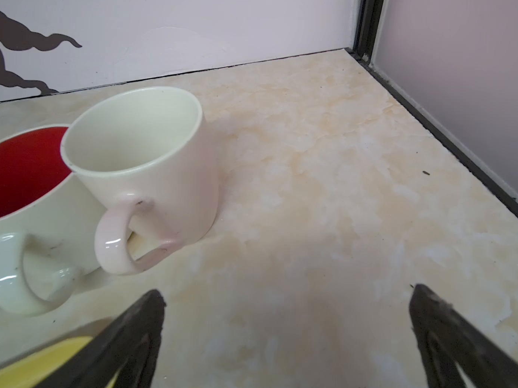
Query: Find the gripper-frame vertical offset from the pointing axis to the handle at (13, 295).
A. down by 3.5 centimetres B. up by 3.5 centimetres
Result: A
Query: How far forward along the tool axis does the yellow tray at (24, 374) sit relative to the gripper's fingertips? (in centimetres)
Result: 1.8 centimetres
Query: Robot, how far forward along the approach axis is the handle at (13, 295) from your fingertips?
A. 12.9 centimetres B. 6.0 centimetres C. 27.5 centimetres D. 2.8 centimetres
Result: D
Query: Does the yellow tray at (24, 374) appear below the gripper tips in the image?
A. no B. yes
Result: B
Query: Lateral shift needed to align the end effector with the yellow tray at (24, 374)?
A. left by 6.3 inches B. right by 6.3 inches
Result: A
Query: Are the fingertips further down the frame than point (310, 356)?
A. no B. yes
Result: A
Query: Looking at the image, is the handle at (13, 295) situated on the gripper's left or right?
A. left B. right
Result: A
